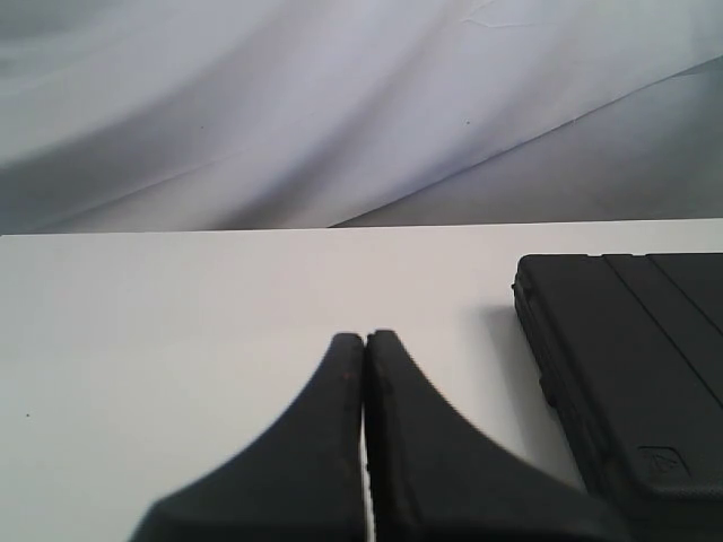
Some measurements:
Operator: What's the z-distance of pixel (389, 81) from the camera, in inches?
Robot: 35.4 inches
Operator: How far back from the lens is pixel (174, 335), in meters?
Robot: 0.507 meters
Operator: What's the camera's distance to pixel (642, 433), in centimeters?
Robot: 31.1 centimeters
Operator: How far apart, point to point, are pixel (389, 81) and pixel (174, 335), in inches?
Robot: 22.3 inches
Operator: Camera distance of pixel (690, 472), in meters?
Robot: 0.285 meters
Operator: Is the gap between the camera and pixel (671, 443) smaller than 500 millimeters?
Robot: yep
